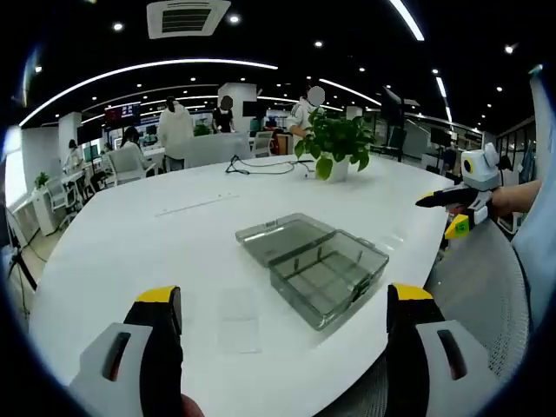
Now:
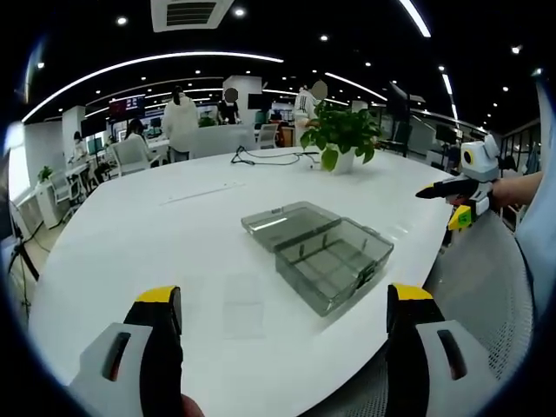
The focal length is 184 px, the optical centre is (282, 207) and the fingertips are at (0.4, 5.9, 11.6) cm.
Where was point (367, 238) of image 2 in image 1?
[363, 250]
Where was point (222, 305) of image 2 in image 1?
[218, 320]
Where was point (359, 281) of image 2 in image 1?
[354, 294]
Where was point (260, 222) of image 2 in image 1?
[254, 235]
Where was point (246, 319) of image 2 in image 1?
[242, 334]
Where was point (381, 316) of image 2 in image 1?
[380, 319]
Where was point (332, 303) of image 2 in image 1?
[326, 318]
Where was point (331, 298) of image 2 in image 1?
[325, 314]
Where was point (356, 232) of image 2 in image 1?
[351, 244]
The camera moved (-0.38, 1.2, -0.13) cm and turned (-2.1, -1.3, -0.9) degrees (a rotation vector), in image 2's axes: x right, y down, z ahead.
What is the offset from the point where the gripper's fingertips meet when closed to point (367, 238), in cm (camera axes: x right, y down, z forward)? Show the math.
Match in image 1: (363, 250)
Lens distortion: small
Corrected for the turn = (363, 250) rotated by (2.1, 1.3, 0.9) degrees = (367, 245)
Disparity in y = 245 - 238 = 7 px, too small to triangulate
Depth ~ 29.1 cm
Right of the camera ~ 14.8 cm
Down from the camera ~ 5.4 cm
From the fingertips = (right, down, depth) - fingertips = (14.8, 5.4, 29.1) - (0.4, 5.9, 11.6) = (14.4, -0.5, 17.5) cm
Between the fingers? no
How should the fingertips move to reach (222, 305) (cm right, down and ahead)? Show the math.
Match in image 1: (218, 320)
Lens distortion: too large to triangulate
Depth ~ 20.6 cm
Right of the camera ~ -7.8 cm
Down from the camera ~ 12.8 cm
From the fingertips = (right, down, depth) - fingertips = (-7.8, 12.8, 20.6) - (0.4, 5.9, 11.6) = (-8.2, 6.9, 9.0) cm
Between the fingers? no
